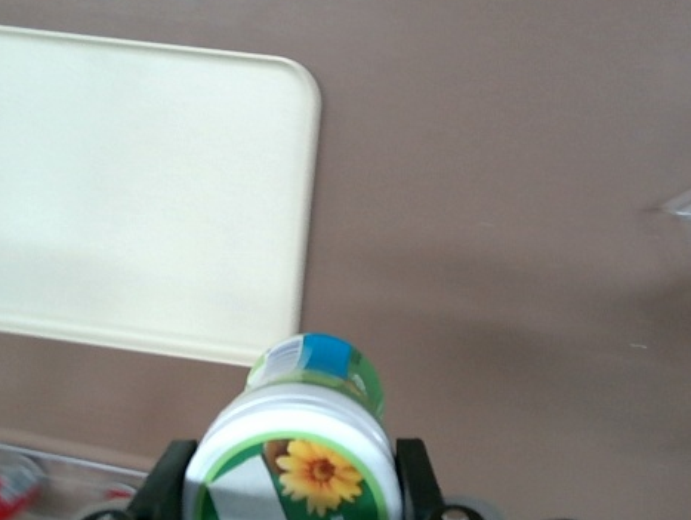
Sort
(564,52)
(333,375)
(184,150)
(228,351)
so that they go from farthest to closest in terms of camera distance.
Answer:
(228,351), (184,150), (564,52), (333,375)

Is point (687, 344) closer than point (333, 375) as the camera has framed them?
No

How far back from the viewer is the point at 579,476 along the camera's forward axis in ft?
1.765

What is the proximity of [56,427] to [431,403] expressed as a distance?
367mm

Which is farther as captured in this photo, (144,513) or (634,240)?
(634,240)

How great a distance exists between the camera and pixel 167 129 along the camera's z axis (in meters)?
0.474

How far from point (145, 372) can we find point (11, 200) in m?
0.196

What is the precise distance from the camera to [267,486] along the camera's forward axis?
132 mm

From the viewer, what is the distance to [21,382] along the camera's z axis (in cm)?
54.3

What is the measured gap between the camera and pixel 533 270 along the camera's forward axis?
490 millimetres

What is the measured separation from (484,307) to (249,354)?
8.46 inches

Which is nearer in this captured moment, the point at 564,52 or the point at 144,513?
the point at 144,513

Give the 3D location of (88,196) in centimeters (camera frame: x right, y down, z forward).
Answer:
(-22.5, -5.6, 49.2)

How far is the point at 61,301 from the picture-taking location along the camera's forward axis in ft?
1.701

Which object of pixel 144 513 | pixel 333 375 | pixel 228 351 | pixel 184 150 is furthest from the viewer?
pixel 228 351

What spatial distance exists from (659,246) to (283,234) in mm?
316

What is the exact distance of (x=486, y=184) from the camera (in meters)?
0.474

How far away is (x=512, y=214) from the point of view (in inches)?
18.85

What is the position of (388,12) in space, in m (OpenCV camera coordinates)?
(0.033, -0.193, 0.444)

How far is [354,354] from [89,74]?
1.273ft

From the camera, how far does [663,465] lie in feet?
1.741

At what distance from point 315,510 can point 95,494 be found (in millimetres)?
523

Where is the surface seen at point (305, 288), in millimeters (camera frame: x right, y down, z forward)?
(-36, 25, 504)
